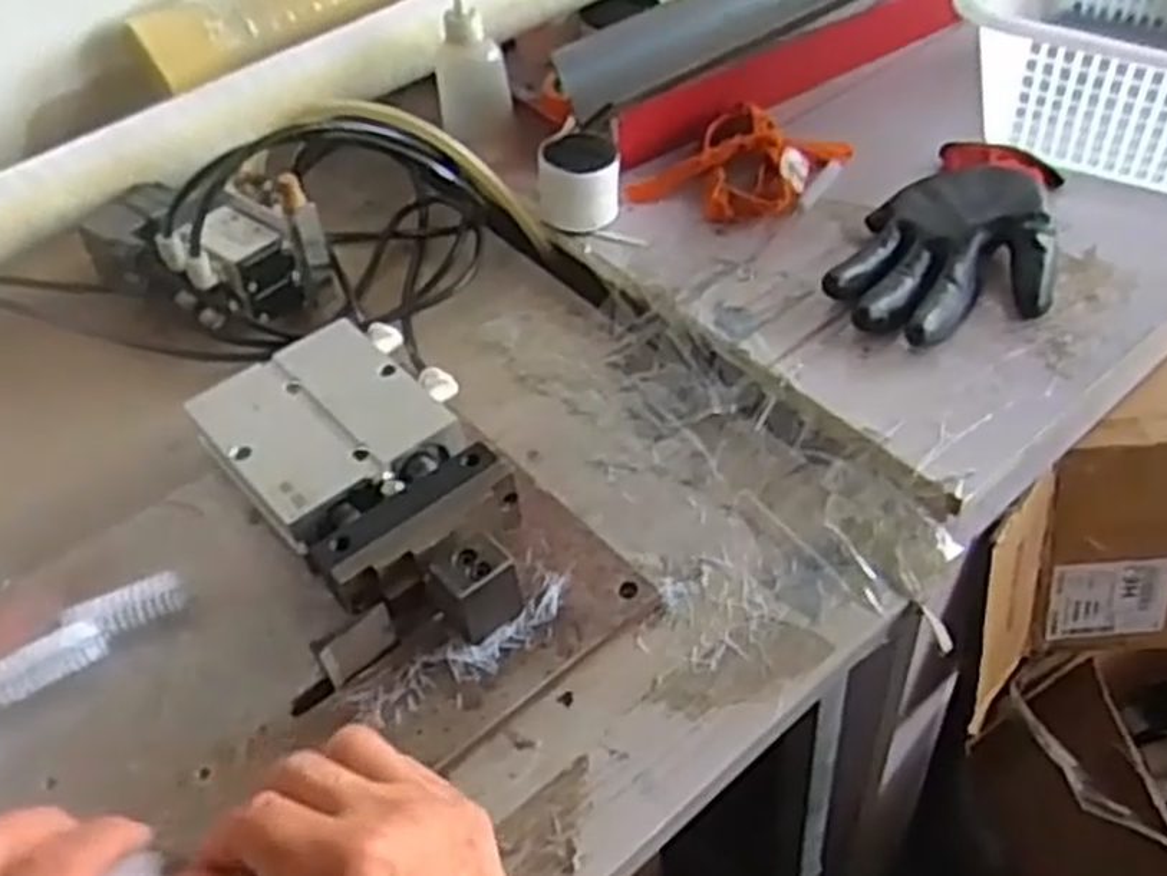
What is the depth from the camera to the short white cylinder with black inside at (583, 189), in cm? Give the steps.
Edges: (578, 132), (578, 234)
Physical size parallel to the image plane: about 6.5 cm
Size in the image = 234 - 132 = 102 px
Focal length: about 1070 px
Depth = focal length * physical size / size in the image = 1070 * 6.5 / 102 = 68.2 cm
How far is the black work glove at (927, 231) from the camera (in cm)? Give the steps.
Edges: (822, 278), (1055, 276)
Physical size parallel to the image plane: about 14.5 cm
Size in the image = sqrt((1055 - 822)^2 + (278 - 276)^2) = 233 px
Depth = focal length * physical size / size in the image = 1070 * 14.5 / 233 = 66.6 cm
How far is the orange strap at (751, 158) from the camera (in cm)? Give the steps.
Edges: (623, 195), (851, 146)
Physical size parallel to the image plane: about 15.6 cm
Size in the image = sqrt((851 - 623)^2 + (195 - 146)^2) = 233 px
Depth = focal length * physical size / size in the image = 1070 * 15.6 / 233 = 71.6 cm
